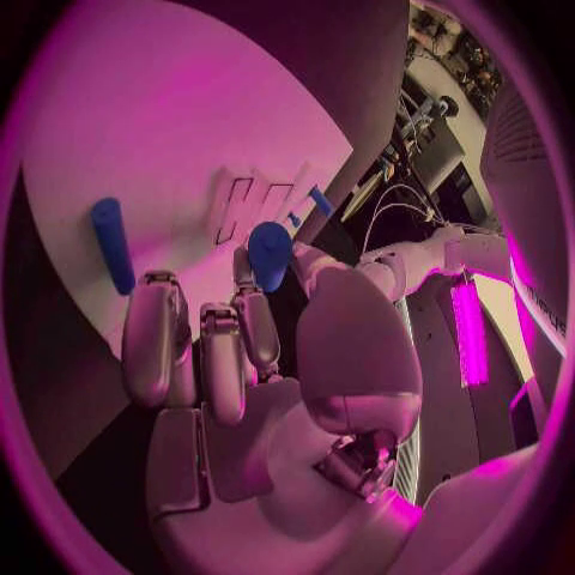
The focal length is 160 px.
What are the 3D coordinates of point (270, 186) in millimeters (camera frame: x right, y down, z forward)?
(-11, -66, 121)

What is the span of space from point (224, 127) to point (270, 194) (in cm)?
6.4

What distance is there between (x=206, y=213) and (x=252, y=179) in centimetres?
4.2

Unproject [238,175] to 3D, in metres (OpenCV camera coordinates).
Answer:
(-0.030, -0.061, 0.096)

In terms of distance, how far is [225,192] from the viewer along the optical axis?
10.1 centimetres

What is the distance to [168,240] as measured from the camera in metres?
0.098

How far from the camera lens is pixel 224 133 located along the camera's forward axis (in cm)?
7.6

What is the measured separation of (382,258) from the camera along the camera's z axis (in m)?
0.333

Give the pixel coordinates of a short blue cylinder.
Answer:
(270,253)

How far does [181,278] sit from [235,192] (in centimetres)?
9.1

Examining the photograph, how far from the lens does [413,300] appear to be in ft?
7.991

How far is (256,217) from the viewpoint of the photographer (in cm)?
15.1

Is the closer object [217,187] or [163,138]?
[163,138]

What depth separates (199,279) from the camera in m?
0.174

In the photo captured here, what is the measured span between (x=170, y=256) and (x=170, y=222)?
3.0 cm

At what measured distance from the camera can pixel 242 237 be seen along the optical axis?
6.22 inches

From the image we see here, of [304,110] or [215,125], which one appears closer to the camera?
[215,125]

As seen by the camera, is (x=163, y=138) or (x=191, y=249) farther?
(x=191, y=249)
